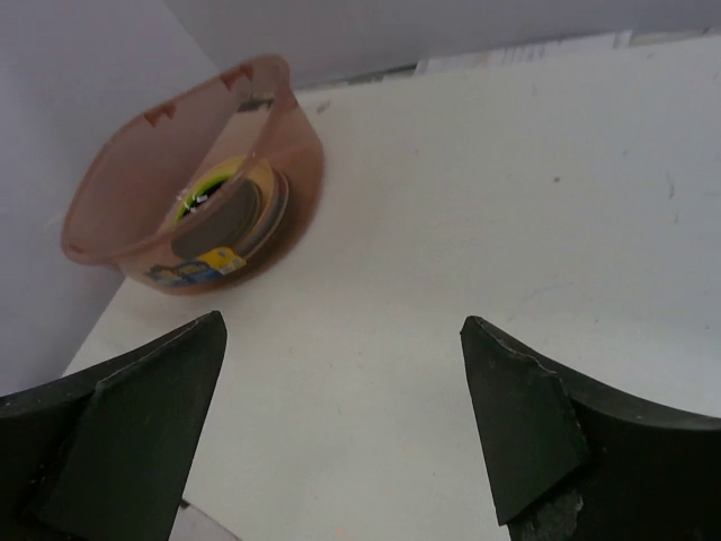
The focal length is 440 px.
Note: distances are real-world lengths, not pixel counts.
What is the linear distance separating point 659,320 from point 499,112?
35.0 cm

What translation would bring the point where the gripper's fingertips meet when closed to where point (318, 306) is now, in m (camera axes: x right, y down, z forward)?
(-0.049, 0.020, 0.422)

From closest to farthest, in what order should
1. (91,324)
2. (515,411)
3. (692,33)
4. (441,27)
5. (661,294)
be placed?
(515,411) → (661,294) → (692,33) → (441,27) → (91,324)

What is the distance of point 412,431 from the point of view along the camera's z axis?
431 mm

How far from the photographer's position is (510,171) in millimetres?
540

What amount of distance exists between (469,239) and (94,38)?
743 millimetres

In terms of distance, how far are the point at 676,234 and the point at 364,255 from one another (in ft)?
1.108

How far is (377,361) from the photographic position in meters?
0.489

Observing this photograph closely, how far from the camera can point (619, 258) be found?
425 mm

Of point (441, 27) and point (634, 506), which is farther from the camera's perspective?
point (441, 27)

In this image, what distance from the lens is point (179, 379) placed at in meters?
0.114

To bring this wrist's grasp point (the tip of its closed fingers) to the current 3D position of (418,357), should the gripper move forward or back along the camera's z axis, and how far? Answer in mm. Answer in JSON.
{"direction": "forward", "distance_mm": 320}

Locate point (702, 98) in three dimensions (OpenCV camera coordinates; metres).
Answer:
(0.369, -0.193, 0.471)

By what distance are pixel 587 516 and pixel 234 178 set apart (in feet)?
1.662

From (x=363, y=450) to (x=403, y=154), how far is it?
41.1cm

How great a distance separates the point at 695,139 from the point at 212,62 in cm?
90.3

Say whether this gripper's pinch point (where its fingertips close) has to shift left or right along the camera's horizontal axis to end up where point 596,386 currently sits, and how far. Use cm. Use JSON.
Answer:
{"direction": "right", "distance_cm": 5.3}

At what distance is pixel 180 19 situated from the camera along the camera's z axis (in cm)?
88.5

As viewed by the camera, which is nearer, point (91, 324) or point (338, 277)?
point (338, 277)

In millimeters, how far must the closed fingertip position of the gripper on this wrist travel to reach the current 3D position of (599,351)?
330

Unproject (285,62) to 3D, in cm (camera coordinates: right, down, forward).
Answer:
(-10.6, -30.2, 61.7)

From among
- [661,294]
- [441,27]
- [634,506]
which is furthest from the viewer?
[441,27]

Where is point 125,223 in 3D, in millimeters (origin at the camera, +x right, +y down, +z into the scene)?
(-428, -97, 796)

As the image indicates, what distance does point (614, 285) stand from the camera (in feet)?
1.358

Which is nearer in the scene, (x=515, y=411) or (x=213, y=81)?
(x=515, y=411)

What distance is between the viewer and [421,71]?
745 mm

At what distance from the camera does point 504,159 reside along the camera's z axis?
0.554 meters
